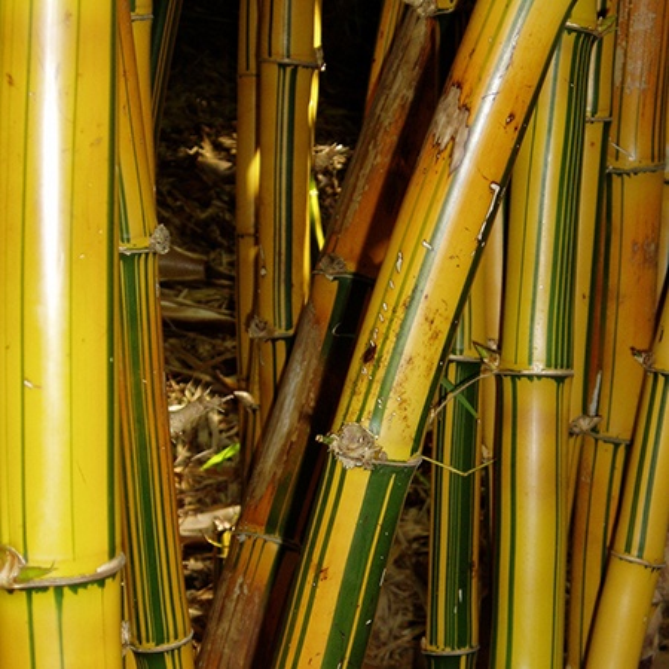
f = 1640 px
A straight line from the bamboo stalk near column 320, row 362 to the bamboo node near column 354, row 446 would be 33 centimeters long.
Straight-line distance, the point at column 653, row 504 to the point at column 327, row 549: 52 centimeters.
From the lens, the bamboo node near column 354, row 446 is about 142 centimeters away.
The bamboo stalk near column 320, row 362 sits 174 centimeters from the camera.
